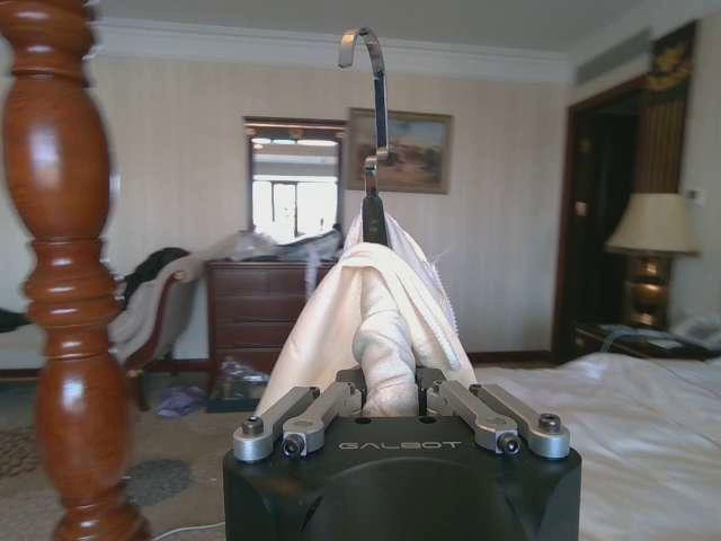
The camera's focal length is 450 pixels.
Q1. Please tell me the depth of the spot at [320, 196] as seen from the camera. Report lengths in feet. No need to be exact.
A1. Roughly 11 ft from the viewpoint.

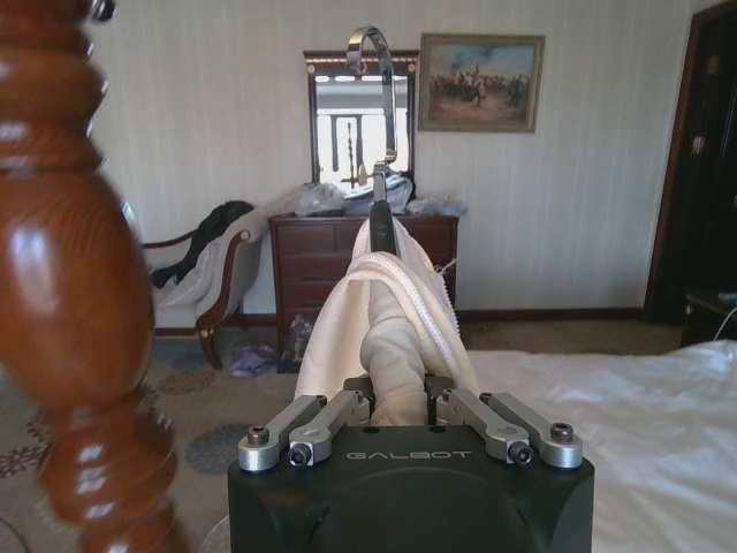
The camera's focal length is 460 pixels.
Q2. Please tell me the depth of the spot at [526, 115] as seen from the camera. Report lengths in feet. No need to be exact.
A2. Roughly 10 ft from the viewpoint.

